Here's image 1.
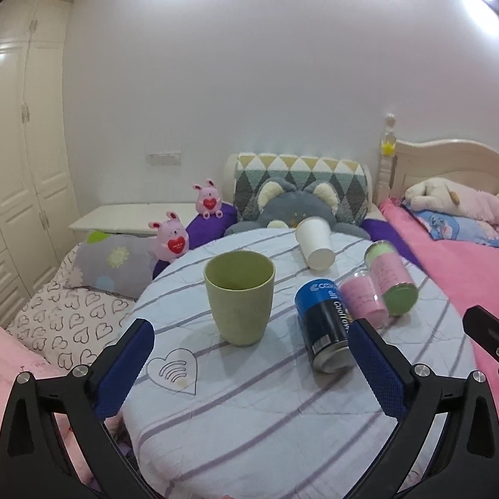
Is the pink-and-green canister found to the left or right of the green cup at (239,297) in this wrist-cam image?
Right.

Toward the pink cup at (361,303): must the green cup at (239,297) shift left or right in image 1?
Right.

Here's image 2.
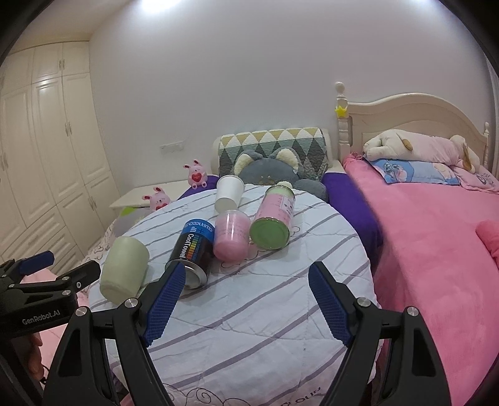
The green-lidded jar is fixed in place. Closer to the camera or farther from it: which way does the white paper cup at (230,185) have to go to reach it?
Closer.

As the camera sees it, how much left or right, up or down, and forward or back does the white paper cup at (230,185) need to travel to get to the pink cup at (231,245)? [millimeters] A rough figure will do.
Right 17 millimeters, down 117 millimeters and back 169 millimeters.

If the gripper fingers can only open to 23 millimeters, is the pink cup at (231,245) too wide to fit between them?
Yes.

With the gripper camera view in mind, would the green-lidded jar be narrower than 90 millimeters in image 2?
Yes.

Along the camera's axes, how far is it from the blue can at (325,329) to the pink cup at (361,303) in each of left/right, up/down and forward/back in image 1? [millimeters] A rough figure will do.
Right 65 millimeters, up 17 millimeters and forward 41 millimeters.

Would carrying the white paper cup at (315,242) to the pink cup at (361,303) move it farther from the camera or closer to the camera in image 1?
Closer.

